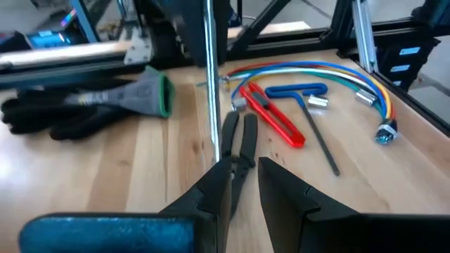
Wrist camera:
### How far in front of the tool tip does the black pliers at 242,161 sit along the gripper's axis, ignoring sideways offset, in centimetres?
About 14.3 centimetres, forward only.

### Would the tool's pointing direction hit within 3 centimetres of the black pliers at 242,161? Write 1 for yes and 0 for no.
0

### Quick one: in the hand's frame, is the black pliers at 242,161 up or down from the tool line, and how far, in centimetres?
Shift 7.3 centimetres down.

